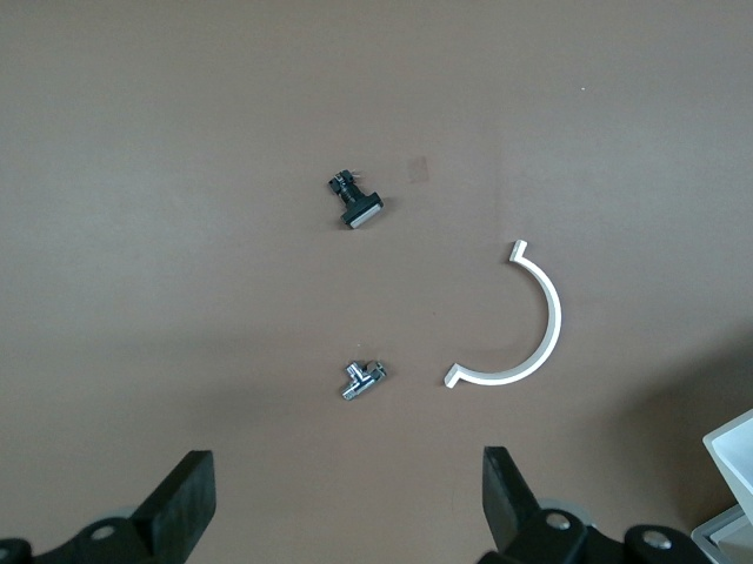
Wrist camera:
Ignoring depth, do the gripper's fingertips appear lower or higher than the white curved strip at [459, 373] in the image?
The gripper's fingertips are lower in the image.
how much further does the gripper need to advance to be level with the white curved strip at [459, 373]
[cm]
About 37.4 centimeters, forward only.
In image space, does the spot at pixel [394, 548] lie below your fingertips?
Yes.
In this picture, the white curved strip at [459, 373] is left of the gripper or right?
The white curved strip at [459, 373]? right.
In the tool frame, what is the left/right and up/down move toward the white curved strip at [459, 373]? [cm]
Shift 10.4 centimeters right and 7.3 centimeters down.
